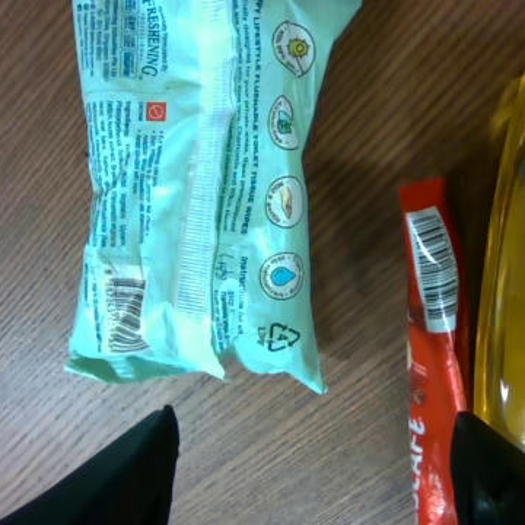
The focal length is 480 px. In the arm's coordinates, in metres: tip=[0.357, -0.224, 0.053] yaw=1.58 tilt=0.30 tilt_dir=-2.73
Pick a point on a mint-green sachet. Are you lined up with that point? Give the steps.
Mint-green sachet: pixel (203, 67)
Where the gripper would land: (337, 336)
Gap right in the image: about -0.033 m
Gap up in the image: about 0.079 m
Image right, in the arm's axes = (cos(yaw), sin(yaw)) = (cos(1.58), sin(1.58)) = (-0.009, 1.000)
Image up, in the arm's axes = (-sin(yaw), cos(yaw)) = (-1.000, -0.009)
Move = gap right * image right + gap up * image up = -0.033 * (-0.009, 1.000) + 0.079 * (-1.000, -0.009) = (-0.079, -0.034) m
Goal = tip + move = (0.357, -0.224) + (-0.079, -0.034) = (0.278, -0.258) m
Length of the move = sqrt((-0.079)^2 + (-0.034)^2) = 0.086 m
Lined up (within 0.02 m)? 0.086 >= 0.02, so no
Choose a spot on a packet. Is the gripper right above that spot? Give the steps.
Packet: pixel (439, 362)
Where the gripper would land: (337, 336)
Gap right in the image: about 0.031 m
Gap up in the image: about 0.000 m
Image right, in the arm's axes = (cos(yaw), sin(yaw)) = (cos(1.58), sin(1.58)) = (-0.009, 1.000)
Image up, in the arm's axes = (-sin(yaw), cos(yaw)) = (-1.000, -0.009)
Move = gap right * image right + gap up * image up = 0.031 * (-0.009, 1.000) + 0.000 * (-1.000, -0.009) = (0.000, 0.031) m
Goal = tip + move = (0.357, -0.224) + (0.000, 0.031) = (0.357, -0.193) m
Length of the move = sqrt(0.000^2 + 0.031^2) = 0.031 m
Lined up (within 0.02 m)? 0.031 >= 0.02, so no
